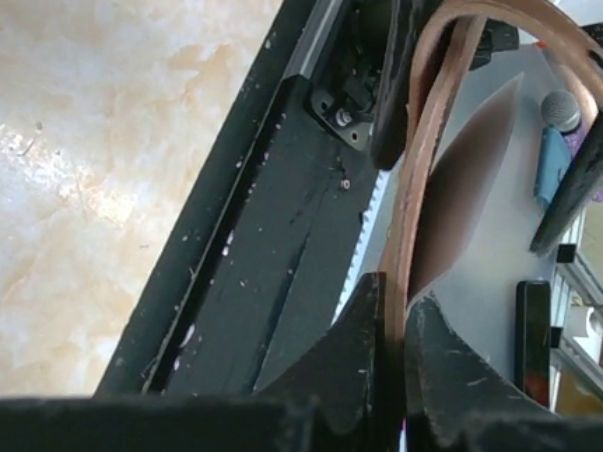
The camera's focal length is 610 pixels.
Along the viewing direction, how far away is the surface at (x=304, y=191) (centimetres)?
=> 46.0 cm
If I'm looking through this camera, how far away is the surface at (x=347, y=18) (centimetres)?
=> 49.4 cm
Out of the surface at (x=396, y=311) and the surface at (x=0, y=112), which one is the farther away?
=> the surface at (x=0, y=112)
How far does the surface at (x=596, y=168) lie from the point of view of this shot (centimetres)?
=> 13.0 cm
